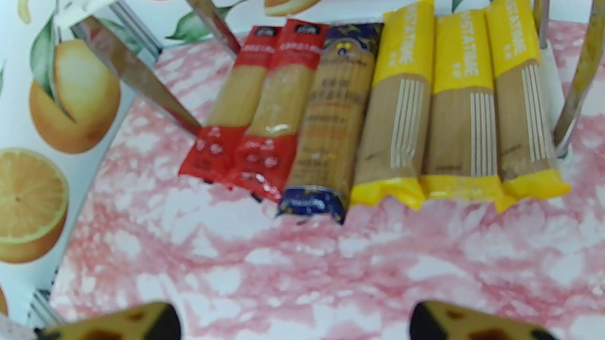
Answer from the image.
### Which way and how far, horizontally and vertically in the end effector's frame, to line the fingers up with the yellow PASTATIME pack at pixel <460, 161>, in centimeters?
right by 15.6 and down by 6.8

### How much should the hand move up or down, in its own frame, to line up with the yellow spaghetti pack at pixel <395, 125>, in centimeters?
down by 5.0

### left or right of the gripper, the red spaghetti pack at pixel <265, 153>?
left

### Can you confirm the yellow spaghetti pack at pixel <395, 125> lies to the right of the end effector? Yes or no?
Yes.

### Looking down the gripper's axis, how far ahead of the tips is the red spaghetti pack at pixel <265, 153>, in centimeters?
30.9

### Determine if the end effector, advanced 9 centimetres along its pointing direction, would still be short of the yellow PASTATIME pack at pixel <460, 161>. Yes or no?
Yes.

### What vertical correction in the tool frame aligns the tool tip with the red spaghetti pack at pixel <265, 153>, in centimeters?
down by 10.6

